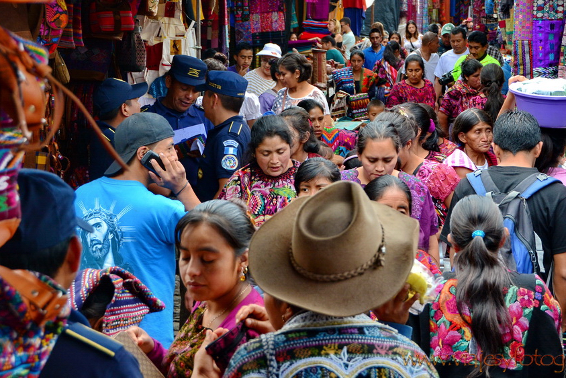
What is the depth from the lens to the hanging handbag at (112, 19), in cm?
489.1
